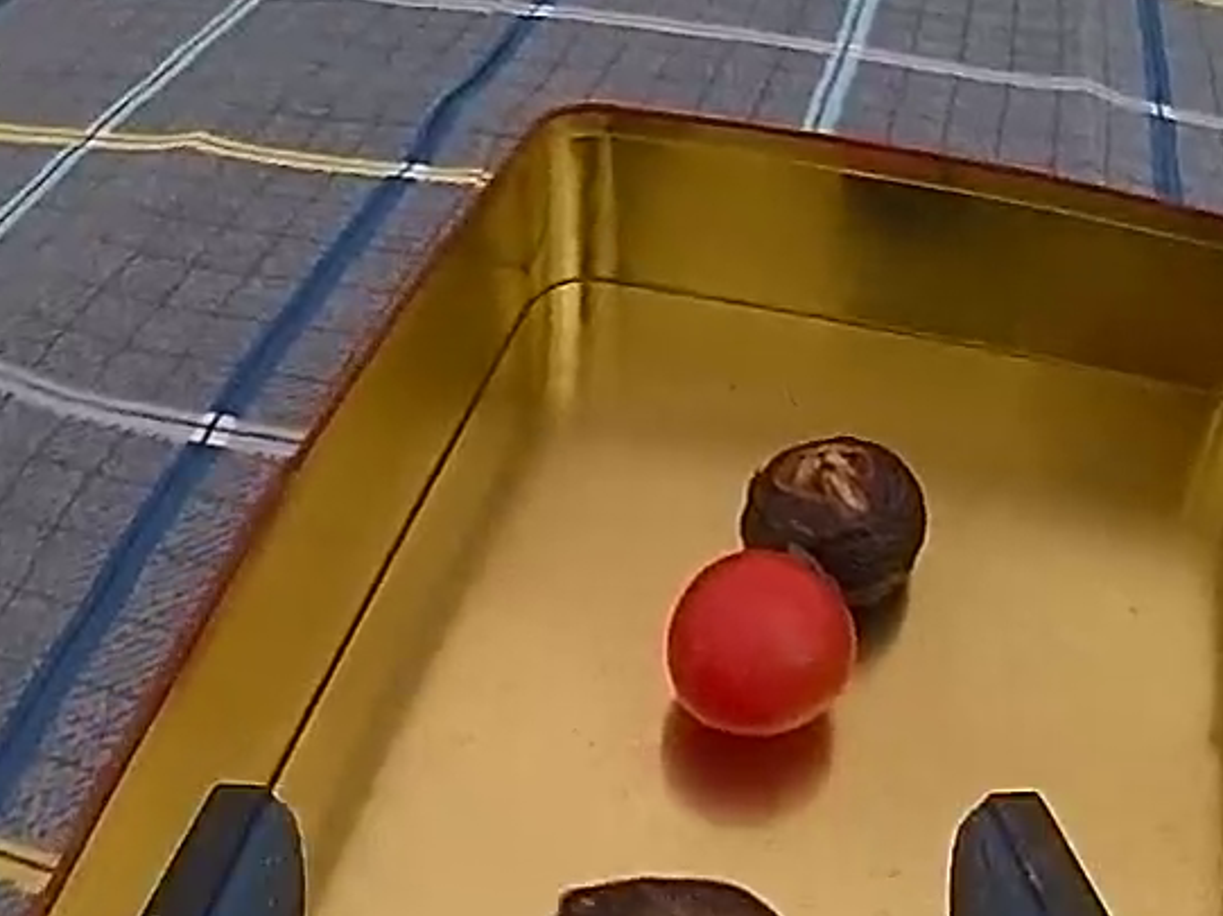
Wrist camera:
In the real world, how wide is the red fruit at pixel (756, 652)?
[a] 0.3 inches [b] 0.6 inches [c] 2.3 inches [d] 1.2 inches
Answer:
d
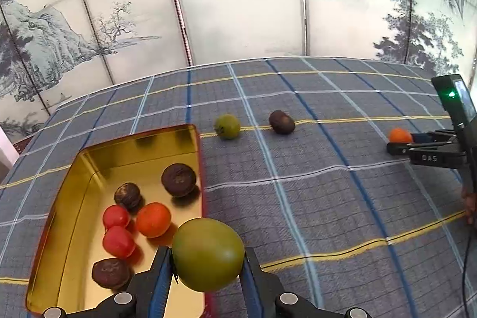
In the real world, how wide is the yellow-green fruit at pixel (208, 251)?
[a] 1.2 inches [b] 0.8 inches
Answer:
a
